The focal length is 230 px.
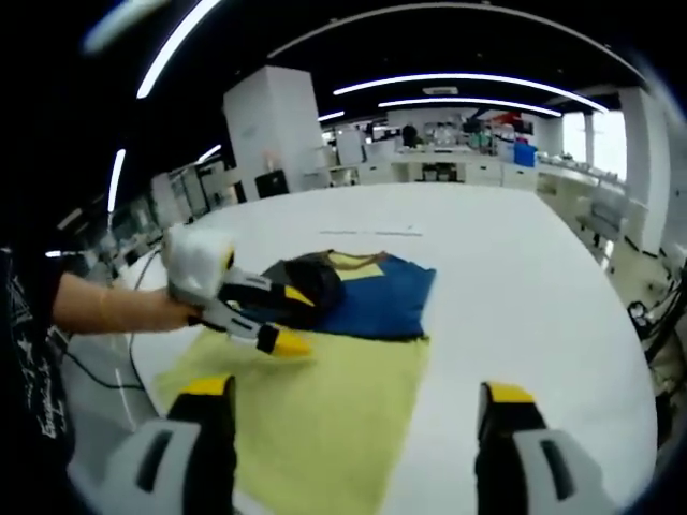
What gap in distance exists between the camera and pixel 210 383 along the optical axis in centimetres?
8.4

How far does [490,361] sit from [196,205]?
21.811 ft

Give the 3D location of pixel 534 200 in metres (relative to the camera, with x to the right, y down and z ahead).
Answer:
(0.712, -0.305, 0.642)

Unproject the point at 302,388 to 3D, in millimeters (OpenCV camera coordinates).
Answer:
(-58, 125, 225)

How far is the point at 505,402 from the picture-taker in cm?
6.9

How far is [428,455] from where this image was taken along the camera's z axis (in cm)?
14.2

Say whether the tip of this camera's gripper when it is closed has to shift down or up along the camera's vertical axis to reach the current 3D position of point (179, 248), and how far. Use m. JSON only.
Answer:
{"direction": "up", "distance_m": 0.081}

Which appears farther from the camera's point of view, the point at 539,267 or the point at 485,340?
the point at 539,267

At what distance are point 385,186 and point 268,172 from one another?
2.202 m

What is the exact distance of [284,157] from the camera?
8.294ft

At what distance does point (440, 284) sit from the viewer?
1.113ft

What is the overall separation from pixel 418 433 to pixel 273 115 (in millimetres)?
3206

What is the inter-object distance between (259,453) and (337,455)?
0.081m

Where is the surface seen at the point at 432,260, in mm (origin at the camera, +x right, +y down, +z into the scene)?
(147, -32, 405)

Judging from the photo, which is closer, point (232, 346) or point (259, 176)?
point (232, 346)

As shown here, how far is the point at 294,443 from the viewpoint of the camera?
169mm

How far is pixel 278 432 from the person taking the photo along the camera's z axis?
7.08 inches

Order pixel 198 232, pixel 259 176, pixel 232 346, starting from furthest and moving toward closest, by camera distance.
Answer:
pixel 259 176 > pixel 232 346 > pixel 198 232

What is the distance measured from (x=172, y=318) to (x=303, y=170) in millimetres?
3063

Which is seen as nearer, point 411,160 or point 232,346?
point 232,346

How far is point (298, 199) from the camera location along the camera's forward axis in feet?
3.716

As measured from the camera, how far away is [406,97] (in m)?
4.726

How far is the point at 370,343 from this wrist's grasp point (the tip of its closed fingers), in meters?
0.140

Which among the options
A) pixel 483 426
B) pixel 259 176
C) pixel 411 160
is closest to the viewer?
pixel 483 426

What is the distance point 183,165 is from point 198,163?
50.3 cm

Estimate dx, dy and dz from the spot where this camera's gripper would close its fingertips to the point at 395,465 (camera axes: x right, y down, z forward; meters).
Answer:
(0.024, 0.106, 0.013)

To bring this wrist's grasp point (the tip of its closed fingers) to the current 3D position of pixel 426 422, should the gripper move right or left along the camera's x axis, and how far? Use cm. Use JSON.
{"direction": "right", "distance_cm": 5.6}
